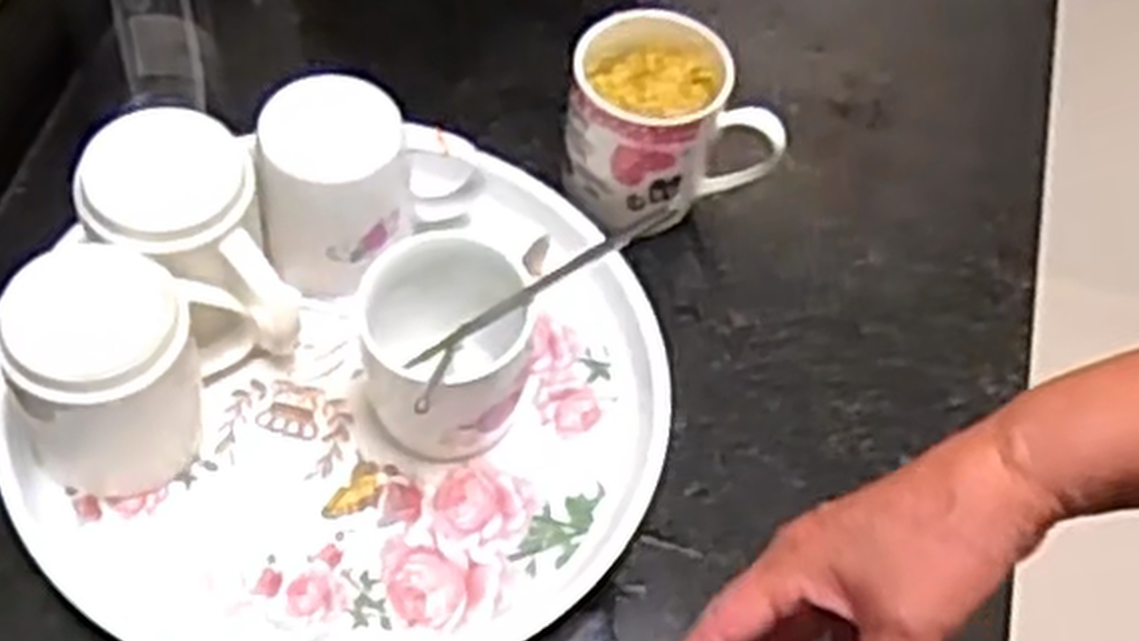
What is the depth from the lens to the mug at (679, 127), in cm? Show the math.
Opposite edges: (651, 8), (653, 231)
Actual size across the line of sight ≈ 11.5 cm
Apparent size = √((653 − 651)² + (231 − 8)²) = 223 px
Focal length ≈ 1310 px
Distance from the camera = focal length × actual size ÷ apparent size = 1310 × 11.5 ÷ 223 = 67.6 cm
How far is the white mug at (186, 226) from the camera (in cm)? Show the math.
Opposite edges: (137, 110), (221, 365)
Actual size across the line of sight ≈ 12.7 cm
Apparent size = √((221 − 137)² + (365 − 110)²) = 268 px
Distance from the camera = focal length × actual size ÷ apparent size = 1310 × 12.7 ÷ 268 = 62.1 cm
